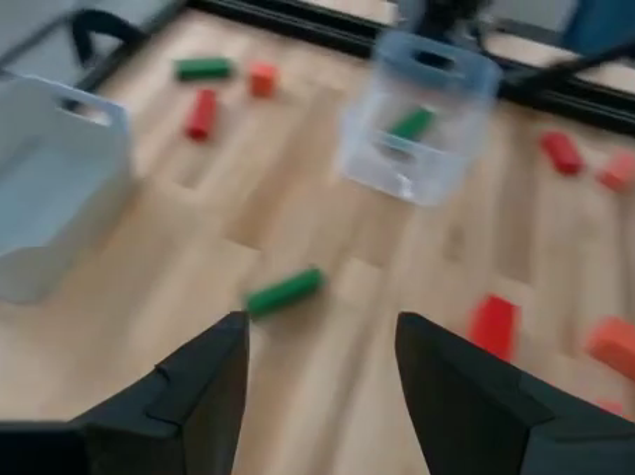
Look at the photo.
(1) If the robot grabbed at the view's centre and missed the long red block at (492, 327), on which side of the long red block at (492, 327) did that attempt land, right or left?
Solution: left
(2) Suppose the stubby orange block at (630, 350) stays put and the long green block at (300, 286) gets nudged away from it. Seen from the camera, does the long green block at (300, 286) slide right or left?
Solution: left
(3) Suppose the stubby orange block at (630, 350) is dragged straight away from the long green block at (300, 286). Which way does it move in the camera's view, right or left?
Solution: right
